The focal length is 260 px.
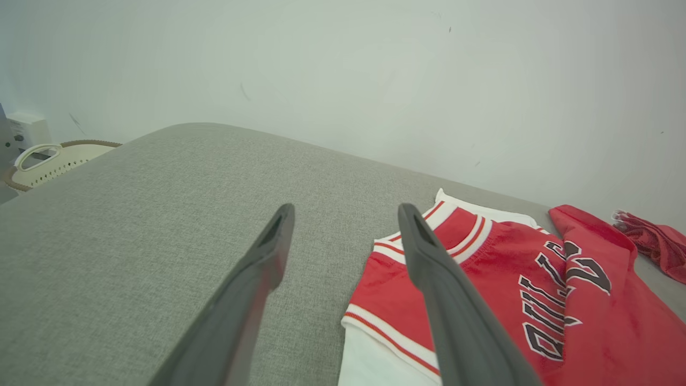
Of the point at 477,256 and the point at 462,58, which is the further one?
the point at 462,58

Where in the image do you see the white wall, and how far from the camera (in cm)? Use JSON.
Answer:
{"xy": [343, 80], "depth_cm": 54.8}

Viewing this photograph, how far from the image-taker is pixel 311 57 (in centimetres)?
53.2

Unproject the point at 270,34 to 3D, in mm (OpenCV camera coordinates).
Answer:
(-144, -303, 518)

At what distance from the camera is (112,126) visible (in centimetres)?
62.7

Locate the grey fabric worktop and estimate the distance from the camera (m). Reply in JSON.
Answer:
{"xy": [161, 215], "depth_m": 0.225}

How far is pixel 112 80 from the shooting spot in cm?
57.8

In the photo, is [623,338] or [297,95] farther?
[297,95]

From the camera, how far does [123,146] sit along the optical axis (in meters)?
0.33

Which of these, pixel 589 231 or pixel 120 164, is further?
pixel 589 231

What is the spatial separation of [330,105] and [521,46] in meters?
0.40

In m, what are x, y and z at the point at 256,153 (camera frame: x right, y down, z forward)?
(-0.118, -0.045, 0.359)

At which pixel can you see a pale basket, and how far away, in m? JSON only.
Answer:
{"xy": [53, 161], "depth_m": 0.585}

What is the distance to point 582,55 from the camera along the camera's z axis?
0.49 m

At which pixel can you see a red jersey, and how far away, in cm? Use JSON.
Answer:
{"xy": [482, 268], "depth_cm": 23.5}

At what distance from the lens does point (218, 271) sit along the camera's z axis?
0.19m

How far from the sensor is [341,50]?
522 mm

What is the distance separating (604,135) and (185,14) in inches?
36.69

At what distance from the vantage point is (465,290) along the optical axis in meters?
0.07

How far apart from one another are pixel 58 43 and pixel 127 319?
30.05 inches

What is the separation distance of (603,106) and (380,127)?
47.6 cm
